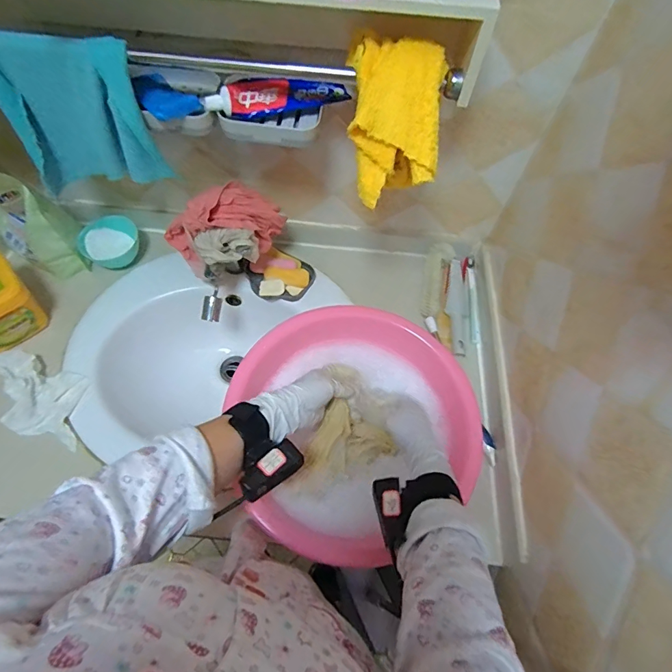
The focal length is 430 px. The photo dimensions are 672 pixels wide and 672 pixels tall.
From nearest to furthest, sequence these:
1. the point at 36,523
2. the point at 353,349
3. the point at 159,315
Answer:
the point at 36,523 < the point at 353,349 < the point at 159,315

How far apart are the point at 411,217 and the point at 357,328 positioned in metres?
0.270

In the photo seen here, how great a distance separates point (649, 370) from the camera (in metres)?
0.367

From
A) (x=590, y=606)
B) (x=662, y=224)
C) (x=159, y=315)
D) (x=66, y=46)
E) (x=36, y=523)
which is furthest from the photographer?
(x=159, y=315)

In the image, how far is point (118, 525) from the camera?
1.092ft

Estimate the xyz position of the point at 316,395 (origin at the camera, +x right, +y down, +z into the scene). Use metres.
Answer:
(-0.024, 0.074, 0.525)

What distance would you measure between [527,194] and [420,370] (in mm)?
317

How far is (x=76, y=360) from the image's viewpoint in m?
0.706

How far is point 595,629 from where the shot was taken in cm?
40.5

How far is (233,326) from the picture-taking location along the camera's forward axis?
81.8cm

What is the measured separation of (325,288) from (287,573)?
512 millimetres

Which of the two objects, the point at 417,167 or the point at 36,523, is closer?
the point at 36,523

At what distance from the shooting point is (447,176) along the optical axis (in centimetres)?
69.6

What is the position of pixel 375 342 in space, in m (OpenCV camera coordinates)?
(0.060, 0.010, 0.647)

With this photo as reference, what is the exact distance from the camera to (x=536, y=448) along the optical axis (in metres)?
0.552

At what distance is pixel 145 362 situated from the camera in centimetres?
76.9

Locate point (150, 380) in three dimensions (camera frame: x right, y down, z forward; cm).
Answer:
(-34.0, 8.2, 77.7)

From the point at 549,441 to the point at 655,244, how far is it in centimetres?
25.9

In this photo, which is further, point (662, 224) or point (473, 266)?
point (473, 266)

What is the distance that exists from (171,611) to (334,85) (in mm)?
564

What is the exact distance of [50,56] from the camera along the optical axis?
471 mm

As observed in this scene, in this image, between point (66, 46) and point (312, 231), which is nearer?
point (66, 46)

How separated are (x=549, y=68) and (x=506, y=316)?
0.343 m
